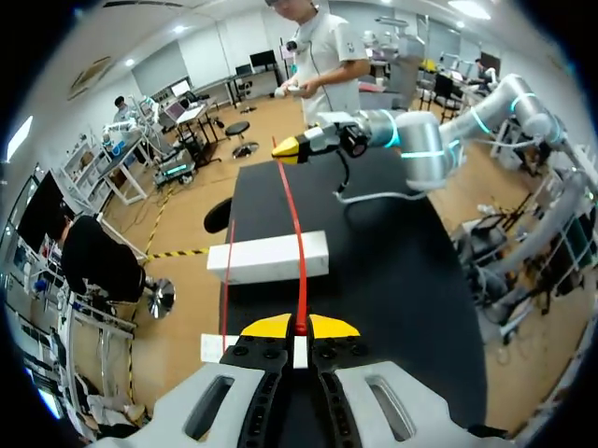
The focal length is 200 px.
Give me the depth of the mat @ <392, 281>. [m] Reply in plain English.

0.455 m, roughly.

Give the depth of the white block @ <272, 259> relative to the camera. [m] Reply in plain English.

Maybe 0.410 m.

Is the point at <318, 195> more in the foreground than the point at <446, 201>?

yes

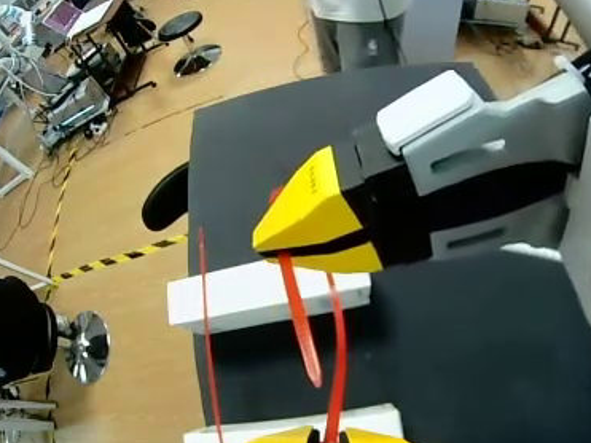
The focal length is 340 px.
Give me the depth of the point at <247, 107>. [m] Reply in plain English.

0.741 m, roughly.

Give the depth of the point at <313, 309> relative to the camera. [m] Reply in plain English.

Maybe 0.474 m.

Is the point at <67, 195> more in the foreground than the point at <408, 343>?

no

